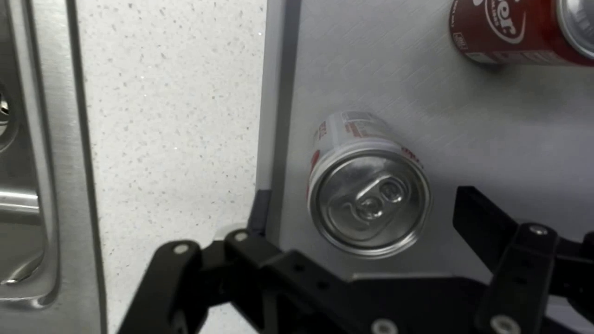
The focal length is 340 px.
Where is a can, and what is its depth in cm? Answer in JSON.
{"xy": [368, 186], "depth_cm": 14.6}
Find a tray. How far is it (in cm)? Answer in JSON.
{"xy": [493, 123], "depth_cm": 24.2}
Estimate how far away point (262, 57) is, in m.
0.236
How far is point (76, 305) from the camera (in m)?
0.296
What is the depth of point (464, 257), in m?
0.274
